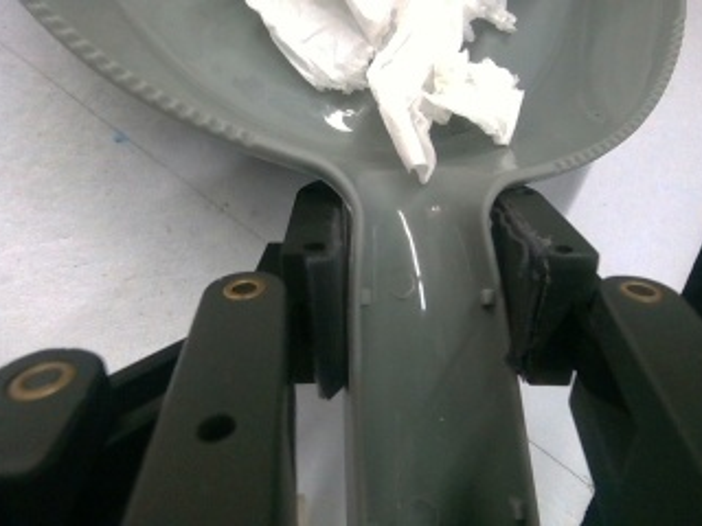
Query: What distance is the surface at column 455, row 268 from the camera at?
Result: 9.6 cm
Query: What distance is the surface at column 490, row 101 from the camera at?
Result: 11.8 cm
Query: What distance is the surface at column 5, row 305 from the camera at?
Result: 10.7 cm
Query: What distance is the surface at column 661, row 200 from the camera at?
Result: 15.4 cm
